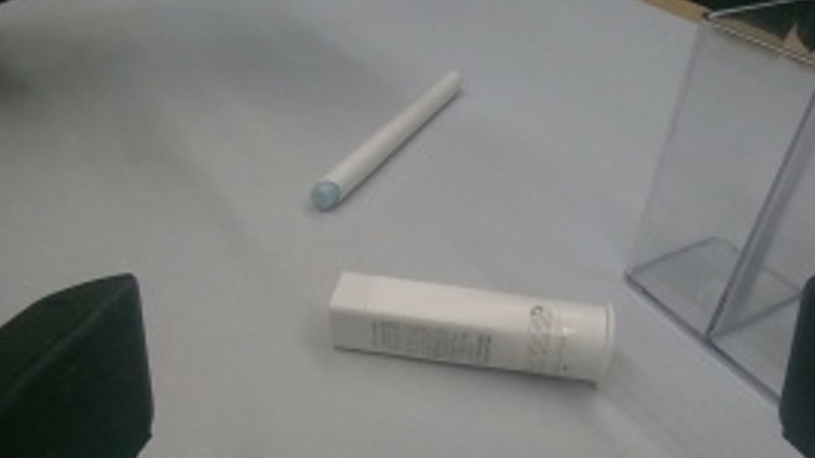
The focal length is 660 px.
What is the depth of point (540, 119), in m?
0.365
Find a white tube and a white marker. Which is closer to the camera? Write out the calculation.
White tube: at (410, 319), depth ≈ 20.6 cm
White marker: at (343, 180), depth ≈ 28.6 cm
Compare the depths: 20.6 < 28.6
Closer to the camera: white tube
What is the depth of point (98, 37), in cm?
43.1
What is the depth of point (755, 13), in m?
0.207
